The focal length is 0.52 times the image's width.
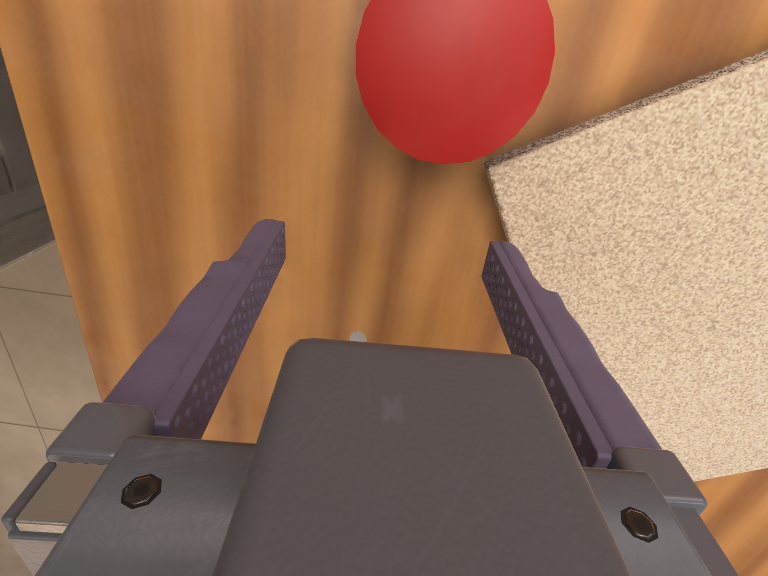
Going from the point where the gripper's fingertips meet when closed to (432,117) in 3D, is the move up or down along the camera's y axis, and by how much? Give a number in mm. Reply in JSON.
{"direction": "up", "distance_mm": 47}

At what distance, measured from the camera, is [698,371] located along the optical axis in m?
0.279

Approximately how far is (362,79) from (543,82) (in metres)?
0.065

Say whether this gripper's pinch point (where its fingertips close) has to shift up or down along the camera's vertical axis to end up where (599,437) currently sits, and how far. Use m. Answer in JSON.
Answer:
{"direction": "down", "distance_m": 0.046}

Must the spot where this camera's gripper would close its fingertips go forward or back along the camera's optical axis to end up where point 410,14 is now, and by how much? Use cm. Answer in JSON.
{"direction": "back", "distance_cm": 3.1}

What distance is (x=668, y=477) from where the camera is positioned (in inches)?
2.93

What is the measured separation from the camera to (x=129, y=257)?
0.285m

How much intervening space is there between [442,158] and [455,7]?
49 millimetres

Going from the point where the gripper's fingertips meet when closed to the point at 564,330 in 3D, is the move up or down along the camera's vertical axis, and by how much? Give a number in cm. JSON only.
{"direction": "down", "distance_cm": 2.7}

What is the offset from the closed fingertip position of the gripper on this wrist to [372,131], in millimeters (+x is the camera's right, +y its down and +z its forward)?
(-8, -73, 67)

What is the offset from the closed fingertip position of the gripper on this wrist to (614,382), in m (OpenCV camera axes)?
(0.053, 0.038, -0.070)

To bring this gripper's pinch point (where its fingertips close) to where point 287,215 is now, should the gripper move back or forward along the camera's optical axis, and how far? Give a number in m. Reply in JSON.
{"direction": "forward", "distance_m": 0.095}

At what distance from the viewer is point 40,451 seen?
1574 millimetres

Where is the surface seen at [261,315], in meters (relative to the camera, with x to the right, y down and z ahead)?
(-0.089, 0.020, 0.301)

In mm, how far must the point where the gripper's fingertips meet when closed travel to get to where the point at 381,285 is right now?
116

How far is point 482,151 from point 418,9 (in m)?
0.053

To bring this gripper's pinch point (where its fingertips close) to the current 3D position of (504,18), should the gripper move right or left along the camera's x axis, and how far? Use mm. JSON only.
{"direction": "right", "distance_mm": 39}

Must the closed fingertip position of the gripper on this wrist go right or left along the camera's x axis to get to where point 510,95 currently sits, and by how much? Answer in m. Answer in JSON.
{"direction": "right", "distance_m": 0.044}

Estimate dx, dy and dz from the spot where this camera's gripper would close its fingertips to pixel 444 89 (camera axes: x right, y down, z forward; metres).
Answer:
(0.020, -0.055, -0.021)

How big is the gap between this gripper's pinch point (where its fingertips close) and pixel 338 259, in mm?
112
